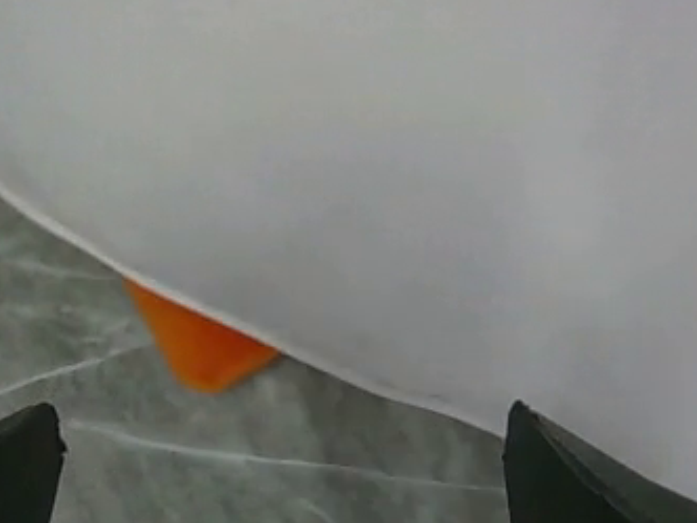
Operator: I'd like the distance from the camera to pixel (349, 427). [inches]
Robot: Pixel (349, 427) sits about 9.7 inches away.
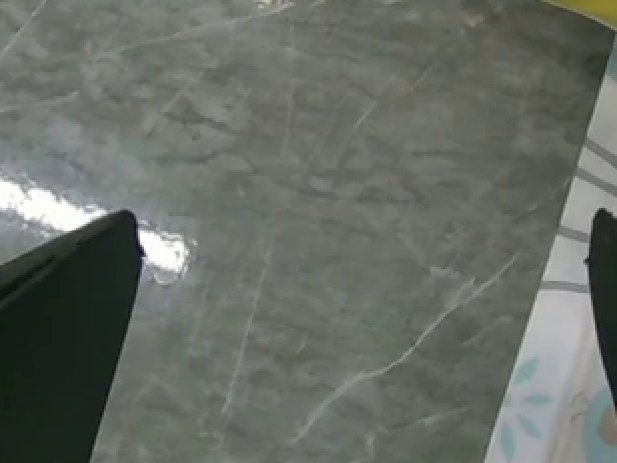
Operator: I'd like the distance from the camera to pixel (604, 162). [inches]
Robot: Pixel (604, 162) sits about 12.0 inches away.
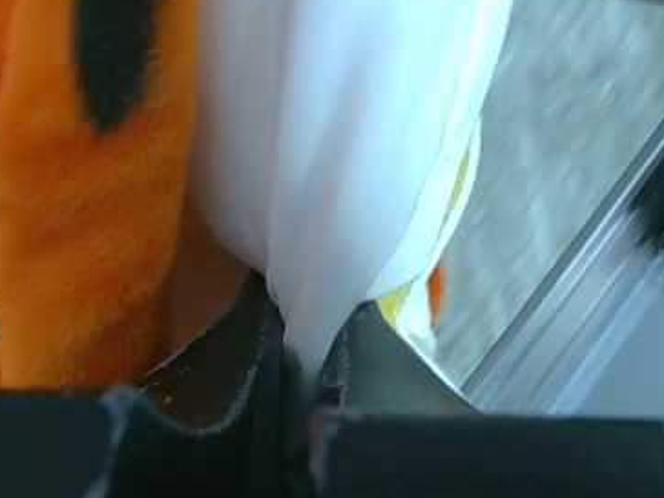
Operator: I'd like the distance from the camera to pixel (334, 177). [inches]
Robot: Pixel (334, 177) sits about 4.2 inches away.
